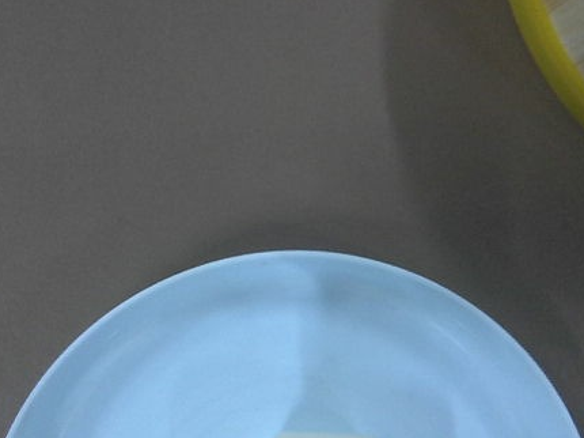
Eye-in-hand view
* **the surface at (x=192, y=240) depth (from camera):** 20.6 cm.
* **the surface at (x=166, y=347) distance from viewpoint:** 19.6 cm.
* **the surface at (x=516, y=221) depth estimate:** 21.2 cm.
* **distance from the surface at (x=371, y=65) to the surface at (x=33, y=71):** 11.0 cm.
